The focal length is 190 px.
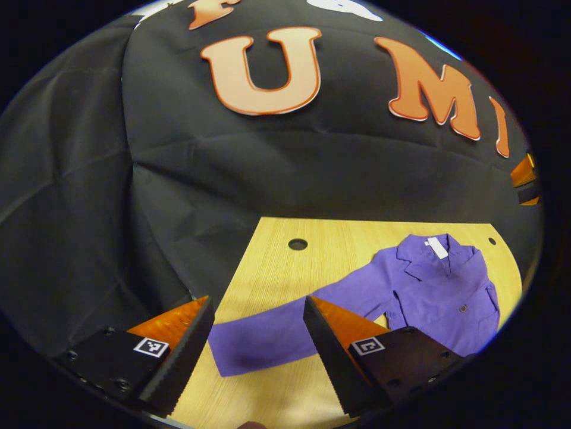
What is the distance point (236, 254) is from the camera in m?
0.761

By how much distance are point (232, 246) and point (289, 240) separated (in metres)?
0.281

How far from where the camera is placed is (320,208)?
0.659 m

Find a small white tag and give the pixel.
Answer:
(436, 247)

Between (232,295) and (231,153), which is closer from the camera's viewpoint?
(232,295)

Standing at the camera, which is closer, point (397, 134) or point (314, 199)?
point (397, 134)

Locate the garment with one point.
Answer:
[441,298]

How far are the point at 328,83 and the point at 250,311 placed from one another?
63.2 cm

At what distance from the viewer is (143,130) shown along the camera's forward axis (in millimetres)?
458

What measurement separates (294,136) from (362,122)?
197mm

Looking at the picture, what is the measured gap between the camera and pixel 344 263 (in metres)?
0.483

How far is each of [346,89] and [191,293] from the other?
1.105 m

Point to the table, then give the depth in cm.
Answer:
[286,268], 47.4 cm

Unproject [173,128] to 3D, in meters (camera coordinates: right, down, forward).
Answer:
(-0.342, -0.316, 0.472)

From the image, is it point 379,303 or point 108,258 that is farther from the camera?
point 108,258

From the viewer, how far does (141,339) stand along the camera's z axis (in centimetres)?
5.4

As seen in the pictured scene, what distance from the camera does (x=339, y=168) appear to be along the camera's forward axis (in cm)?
53.8

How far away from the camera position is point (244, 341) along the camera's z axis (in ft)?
0.901

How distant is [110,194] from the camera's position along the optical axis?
0.437 m

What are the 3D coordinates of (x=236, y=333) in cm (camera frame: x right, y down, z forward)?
(-8.4, 25.9, 28.9)
